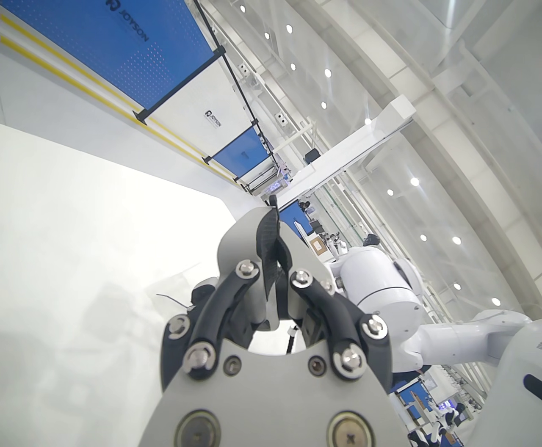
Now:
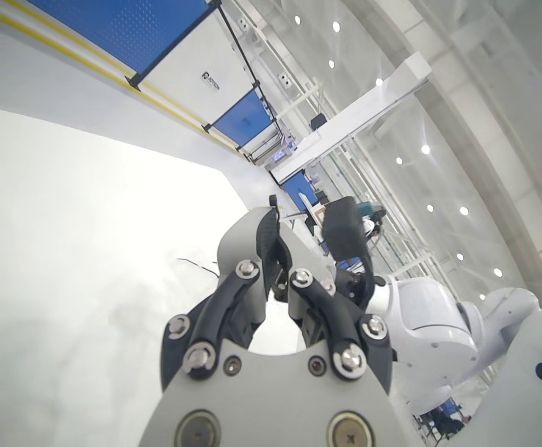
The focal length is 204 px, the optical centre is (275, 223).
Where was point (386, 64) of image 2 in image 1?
[373, 106]
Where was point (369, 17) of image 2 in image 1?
[357, 65]
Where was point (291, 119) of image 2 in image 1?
[287, 153]
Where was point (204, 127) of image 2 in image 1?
[204, 159]
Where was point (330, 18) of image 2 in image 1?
[322, 65]
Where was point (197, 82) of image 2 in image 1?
[200, 119]
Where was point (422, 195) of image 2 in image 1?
[414, 225]
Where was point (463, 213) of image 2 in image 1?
[456, 243]
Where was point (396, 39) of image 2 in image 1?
[382, 83]
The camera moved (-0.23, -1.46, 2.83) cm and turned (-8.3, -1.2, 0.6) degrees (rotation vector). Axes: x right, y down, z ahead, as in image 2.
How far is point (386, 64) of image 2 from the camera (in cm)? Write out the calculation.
Match in image 1: (373, 106)
Lens distortion: too large to triangulate
Depth by eye ≈ 350.5 cm
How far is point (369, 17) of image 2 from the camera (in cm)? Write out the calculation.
Match in image 1: (357, 65)
Lens distortion: too large to triangulate
Depth by eye ≈ 321.1 cm
